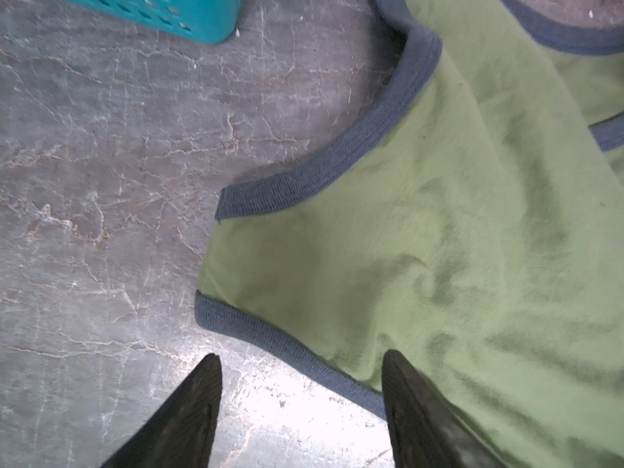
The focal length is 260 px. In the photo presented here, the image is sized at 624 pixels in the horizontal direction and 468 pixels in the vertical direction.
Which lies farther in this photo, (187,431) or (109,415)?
(109,415)

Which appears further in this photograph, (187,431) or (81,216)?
(81,216)

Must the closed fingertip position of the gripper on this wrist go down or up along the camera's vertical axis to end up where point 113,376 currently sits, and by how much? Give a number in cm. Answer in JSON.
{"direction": "down", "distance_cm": 2.5}

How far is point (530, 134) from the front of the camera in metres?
0.158

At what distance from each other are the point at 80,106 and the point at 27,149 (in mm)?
36

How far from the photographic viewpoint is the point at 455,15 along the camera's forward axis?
164mm

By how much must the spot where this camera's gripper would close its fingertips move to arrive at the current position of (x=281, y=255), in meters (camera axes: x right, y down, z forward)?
(-0.014, -0.037, 0.057)

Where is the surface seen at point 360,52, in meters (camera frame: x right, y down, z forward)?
(0.030, -0.106, 0.163)

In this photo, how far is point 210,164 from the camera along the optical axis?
15.1 centimetres

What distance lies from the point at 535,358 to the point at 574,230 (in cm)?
7.3

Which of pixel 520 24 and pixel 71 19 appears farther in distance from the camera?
pixel 520 24

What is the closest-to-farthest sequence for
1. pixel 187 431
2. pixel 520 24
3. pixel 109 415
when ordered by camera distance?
pixel 187 431 → pixel 109 415 → pixel 520 24

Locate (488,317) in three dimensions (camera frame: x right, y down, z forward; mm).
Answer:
(102, 45, 157)

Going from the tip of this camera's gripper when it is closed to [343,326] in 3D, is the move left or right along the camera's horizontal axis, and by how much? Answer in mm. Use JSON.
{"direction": "right", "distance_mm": 21}

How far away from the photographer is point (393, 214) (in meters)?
0.156

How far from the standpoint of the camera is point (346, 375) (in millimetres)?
152

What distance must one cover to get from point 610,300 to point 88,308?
0.977ft

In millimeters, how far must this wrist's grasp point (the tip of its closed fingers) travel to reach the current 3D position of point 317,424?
79

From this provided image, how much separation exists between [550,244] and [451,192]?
62mm

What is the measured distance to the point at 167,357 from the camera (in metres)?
0.145

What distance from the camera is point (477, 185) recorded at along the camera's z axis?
15.5cm

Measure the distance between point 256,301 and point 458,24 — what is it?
20.1 cm

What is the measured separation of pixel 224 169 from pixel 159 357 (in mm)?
106

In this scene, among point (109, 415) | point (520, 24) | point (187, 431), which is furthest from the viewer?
point (520, 24)

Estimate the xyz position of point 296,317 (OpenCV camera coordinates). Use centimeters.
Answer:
(-0.9, 4.5, 15.2)

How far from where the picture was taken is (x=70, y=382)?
13.8 centimetres

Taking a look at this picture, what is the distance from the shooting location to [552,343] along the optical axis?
0.162m
